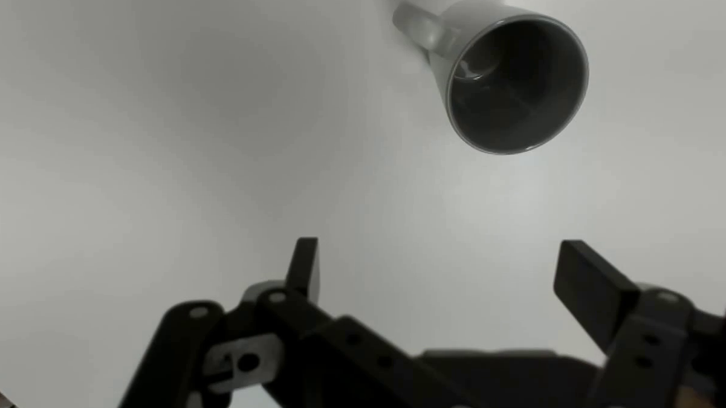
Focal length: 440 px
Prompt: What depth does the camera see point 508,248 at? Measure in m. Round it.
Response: 0.51 meters

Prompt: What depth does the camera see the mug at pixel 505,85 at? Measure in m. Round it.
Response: 0.37 meters

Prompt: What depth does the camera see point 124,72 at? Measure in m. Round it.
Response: 0.38 meters

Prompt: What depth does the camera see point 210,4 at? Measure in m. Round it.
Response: 0.35 meters

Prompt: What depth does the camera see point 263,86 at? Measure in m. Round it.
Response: 0.39 meters

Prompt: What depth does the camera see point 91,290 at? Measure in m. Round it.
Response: 0.51 meters

